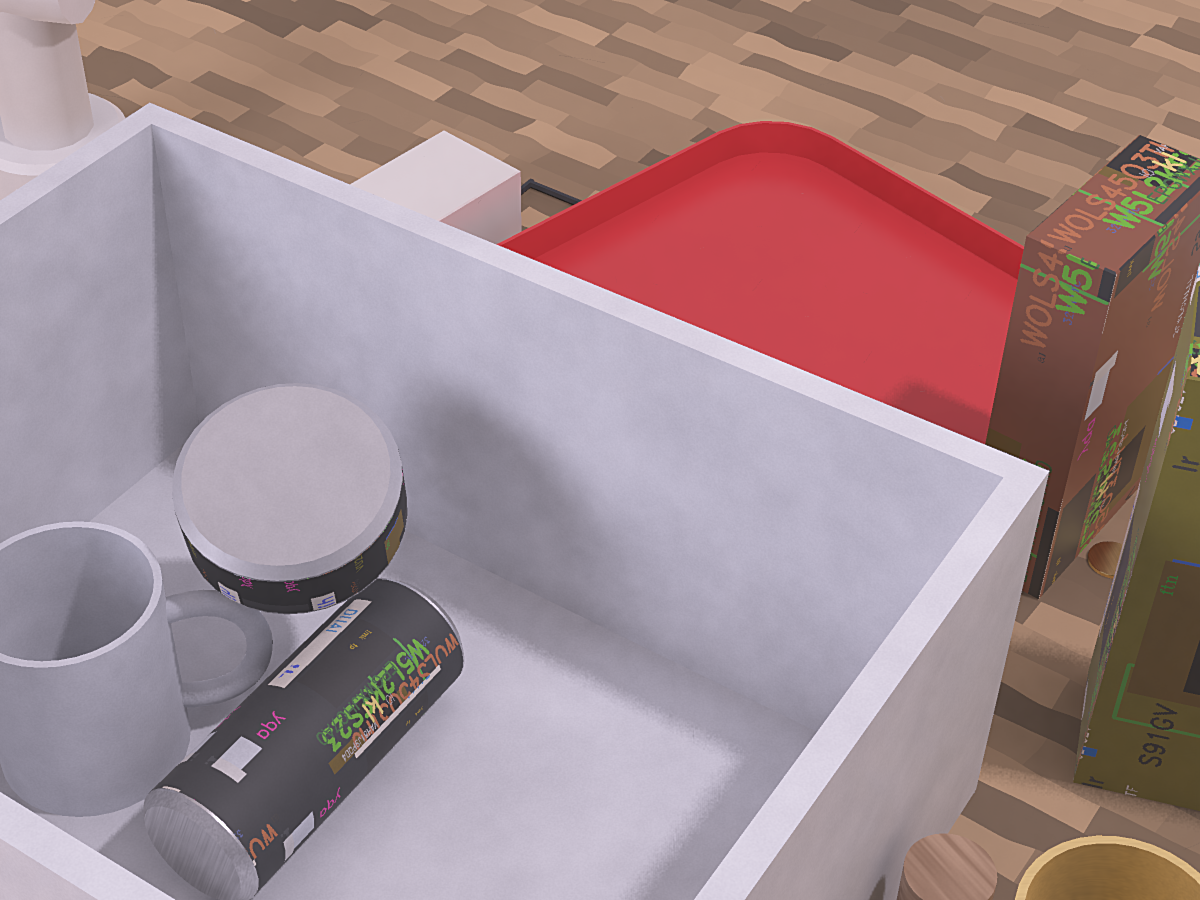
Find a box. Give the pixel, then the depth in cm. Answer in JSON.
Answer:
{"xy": [1097, 342], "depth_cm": 75.8}

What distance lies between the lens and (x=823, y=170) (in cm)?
108.6

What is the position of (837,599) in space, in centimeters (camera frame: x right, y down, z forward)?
(8.9, 5.6, 74.2)

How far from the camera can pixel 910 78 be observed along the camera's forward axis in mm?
1163

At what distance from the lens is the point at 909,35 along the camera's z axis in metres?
1.20

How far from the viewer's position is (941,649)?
626 millimetres

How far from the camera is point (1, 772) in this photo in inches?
30.40

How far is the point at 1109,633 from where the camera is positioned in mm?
748

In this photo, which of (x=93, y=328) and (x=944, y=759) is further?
(x=93, y=328)

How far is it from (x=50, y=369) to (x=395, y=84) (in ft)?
1.29

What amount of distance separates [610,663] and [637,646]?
0.048 feet

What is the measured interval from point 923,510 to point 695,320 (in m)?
0.32

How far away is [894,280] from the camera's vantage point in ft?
3.33

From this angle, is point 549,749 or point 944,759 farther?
point 549,749

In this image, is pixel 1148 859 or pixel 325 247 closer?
pixel 1148 859

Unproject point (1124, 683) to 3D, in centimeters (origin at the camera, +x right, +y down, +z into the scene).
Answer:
(19.4, 8.7, 73.7)

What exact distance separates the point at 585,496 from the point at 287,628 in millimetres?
143

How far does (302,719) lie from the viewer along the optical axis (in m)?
0.73
